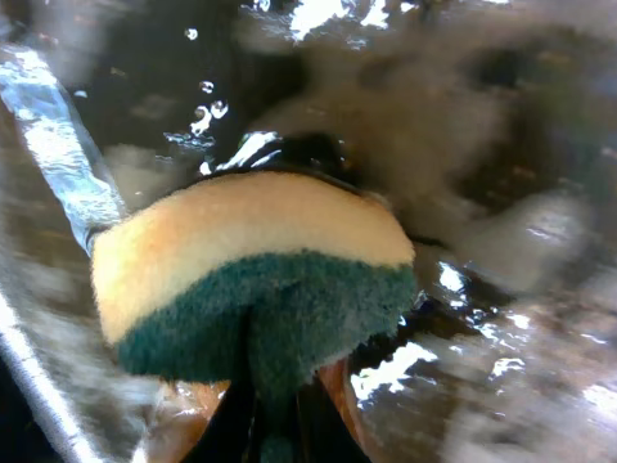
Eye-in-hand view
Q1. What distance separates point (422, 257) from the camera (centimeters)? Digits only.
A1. 8.3

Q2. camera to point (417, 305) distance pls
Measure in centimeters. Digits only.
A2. 8.7

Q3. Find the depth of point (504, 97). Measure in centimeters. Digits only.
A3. 7.5

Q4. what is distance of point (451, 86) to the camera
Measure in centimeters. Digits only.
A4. 7.4

